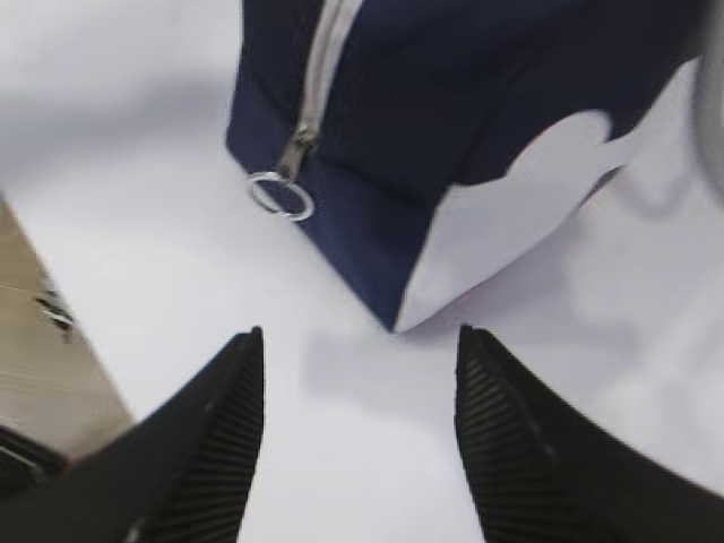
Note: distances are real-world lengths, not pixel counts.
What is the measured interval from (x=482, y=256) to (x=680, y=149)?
22.0 centimetres

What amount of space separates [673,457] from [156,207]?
286mm

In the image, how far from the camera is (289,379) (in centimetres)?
26.2

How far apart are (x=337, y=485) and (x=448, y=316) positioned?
0.10 meters

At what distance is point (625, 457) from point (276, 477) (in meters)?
0.20

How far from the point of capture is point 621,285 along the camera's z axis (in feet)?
1.02

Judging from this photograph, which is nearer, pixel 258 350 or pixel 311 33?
pixel 258 350

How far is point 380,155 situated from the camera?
179 mm

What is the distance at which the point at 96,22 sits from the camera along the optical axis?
13.88 inches

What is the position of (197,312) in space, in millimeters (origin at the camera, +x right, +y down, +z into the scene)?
(-81, 30, 270)

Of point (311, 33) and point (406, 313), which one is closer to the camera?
point (311, 33)

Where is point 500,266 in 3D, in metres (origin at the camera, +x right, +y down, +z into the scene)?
(0.063, 0.007, 0.257)

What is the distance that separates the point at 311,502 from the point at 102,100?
0.25 metres

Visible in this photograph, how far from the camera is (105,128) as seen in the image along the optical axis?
0.31 metres

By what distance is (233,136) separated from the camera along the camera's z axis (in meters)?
0.26

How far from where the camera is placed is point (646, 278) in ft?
1.04

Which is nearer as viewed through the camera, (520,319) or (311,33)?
(311,33)

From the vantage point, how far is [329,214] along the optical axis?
0.22 metres

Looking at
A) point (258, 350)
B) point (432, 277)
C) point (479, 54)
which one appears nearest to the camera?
point (258, 350)

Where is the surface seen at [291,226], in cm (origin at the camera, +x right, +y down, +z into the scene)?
(-4.0, -1.3, 30.1)

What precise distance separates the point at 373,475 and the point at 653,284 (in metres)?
0.19

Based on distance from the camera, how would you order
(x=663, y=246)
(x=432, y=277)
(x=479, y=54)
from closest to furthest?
1. (x=479, y=54)
2. (x=432, y=277)
3. (x=663, y=246)

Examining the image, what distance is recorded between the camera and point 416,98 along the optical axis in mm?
160
